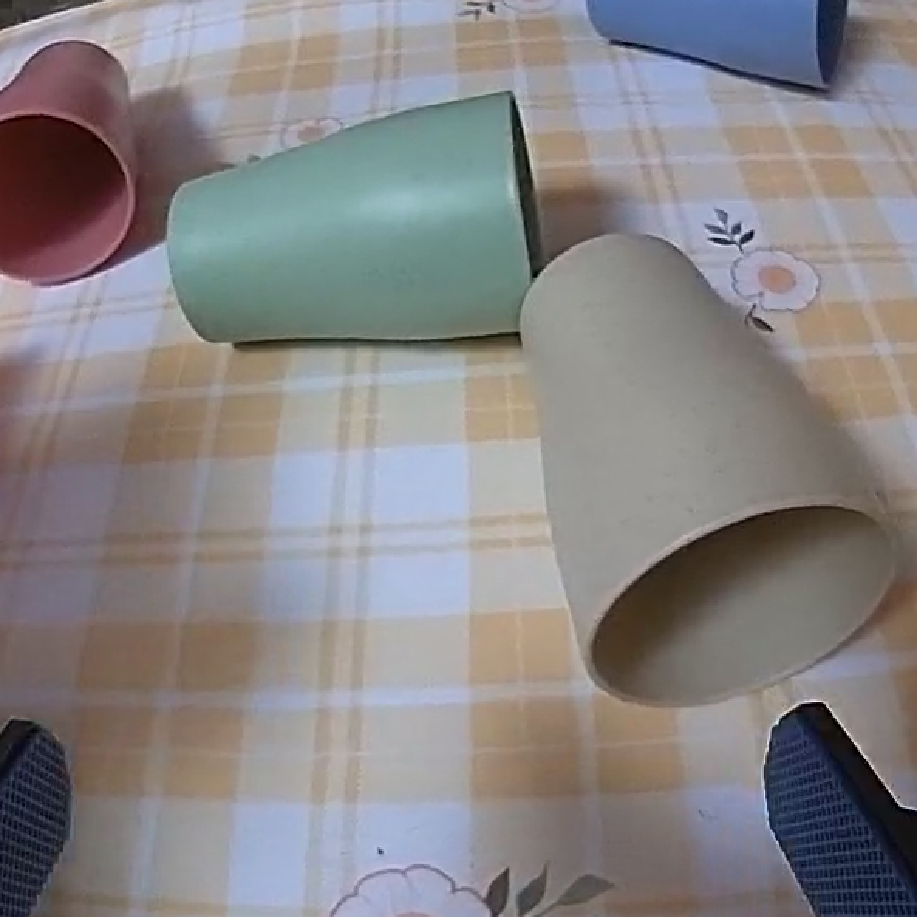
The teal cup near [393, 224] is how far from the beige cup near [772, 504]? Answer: ~13.3 cm.
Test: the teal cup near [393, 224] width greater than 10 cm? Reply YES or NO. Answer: NO.
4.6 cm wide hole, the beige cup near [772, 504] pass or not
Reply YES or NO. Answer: NO.
